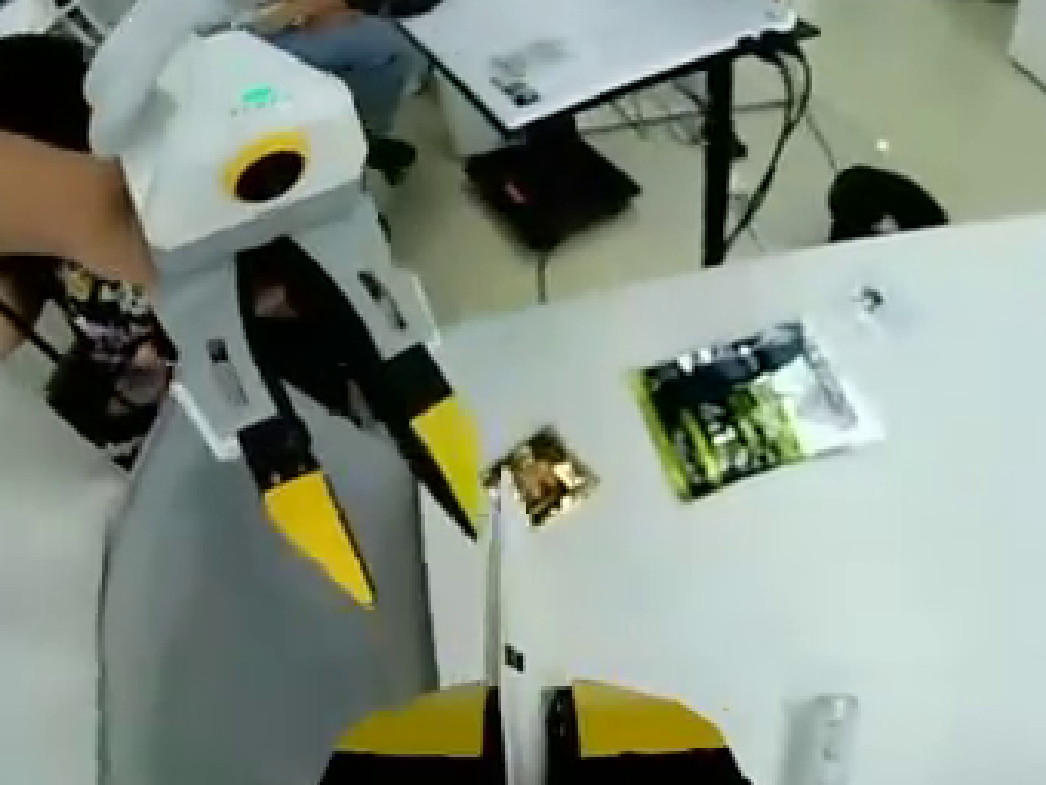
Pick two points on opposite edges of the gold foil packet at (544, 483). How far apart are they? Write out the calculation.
Physical size ≈ 5.7 cm
Endpoints: (514, 450), (568, 509)
Size in pixels = √((568 - 514)² + (509 - 450)²) = 80 px
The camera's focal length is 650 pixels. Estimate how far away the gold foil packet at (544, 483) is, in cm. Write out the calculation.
Depth = focal length × physical size / size in pixels = 650 × 5.7 / 80 = 46.3 cm
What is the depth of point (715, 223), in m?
0.864
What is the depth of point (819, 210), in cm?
166.0
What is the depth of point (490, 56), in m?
0.460
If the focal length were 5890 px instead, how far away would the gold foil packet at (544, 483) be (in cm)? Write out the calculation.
Depth = focal length × physical size / size in pixels = 5890 × 5.7 / 80 = 419.7 cm
